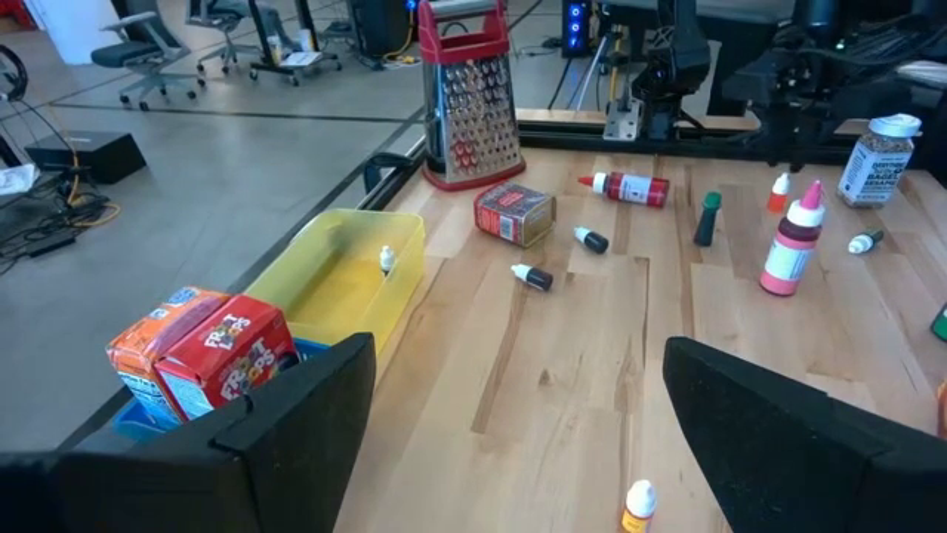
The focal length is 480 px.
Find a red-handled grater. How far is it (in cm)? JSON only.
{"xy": [475, 157], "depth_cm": 59.9}
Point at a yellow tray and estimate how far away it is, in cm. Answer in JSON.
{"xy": [323, 282], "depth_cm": 48.9}
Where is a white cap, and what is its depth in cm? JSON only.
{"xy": [898, 125], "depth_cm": 44.5}
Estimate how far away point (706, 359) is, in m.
0.092
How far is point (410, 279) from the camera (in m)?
0.460
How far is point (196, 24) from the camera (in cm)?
324.3
